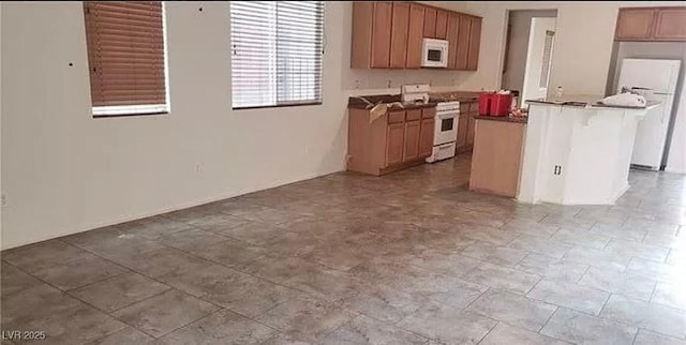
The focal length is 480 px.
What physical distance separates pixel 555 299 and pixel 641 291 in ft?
1.91

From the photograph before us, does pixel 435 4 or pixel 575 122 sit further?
pixel 435 4

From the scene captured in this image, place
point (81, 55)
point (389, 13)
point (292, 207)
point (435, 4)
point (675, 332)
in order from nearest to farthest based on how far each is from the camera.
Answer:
1. point (675, 332)
2. point (81, 55)
3. point (292, 207)
4. point (389, 13)
5. point (435, 4)

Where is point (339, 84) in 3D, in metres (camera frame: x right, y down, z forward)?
(-0.04, -1.06, 5.74)

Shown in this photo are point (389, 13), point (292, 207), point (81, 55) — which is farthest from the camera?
point (389, 13)

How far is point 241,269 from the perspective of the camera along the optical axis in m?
3.06

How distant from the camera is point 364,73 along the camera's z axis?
6.09 meters

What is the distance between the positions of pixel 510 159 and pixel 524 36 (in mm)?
4492

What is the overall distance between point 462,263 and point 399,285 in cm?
60

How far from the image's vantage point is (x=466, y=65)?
7.89 meters

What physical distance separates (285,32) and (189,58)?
1.26 m

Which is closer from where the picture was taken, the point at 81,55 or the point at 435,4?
the point at 81,55

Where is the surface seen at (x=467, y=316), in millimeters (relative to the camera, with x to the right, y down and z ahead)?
(660, 762, 2539)

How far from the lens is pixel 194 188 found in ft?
14.4

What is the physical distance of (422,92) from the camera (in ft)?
22.8

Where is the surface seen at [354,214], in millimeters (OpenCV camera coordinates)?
(100, 378, 4285)

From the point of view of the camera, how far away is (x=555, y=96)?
5543 mm

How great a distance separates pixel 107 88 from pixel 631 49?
21.9 feet

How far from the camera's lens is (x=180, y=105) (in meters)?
4.09

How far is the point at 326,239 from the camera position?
363 centimetres

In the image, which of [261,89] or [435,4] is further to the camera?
[435,4]

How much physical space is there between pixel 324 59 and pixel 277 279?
126 inches

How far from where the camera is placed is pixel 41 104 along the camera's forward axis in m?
3.25
